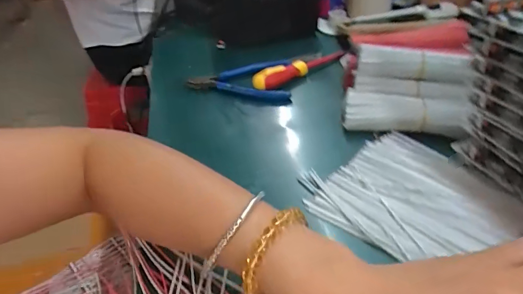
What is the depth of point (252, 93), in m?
0.490
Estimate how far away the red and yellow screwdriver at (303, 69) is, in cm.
49.8
